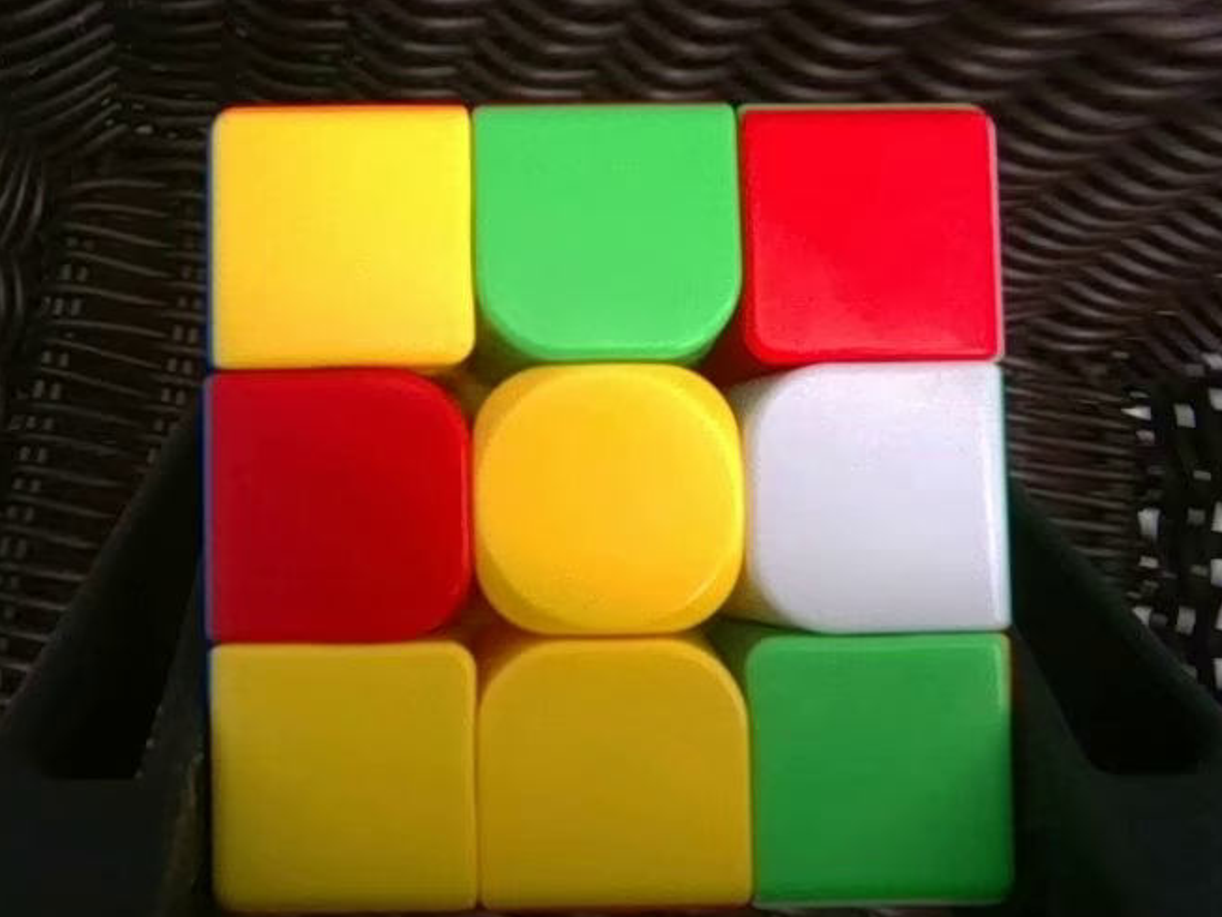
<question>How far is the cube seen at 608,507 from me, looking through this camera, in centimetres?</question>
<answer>Roughly 8.1 cm.</answer>
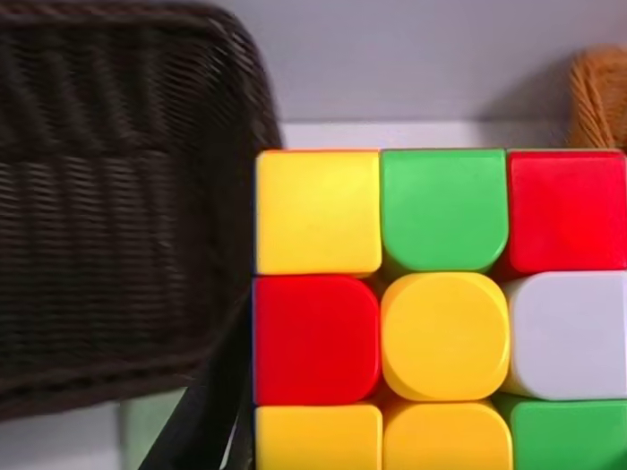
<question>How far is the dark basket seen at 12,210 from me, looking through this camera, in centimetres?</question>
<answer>Roughly 33.9 cm.</answer>
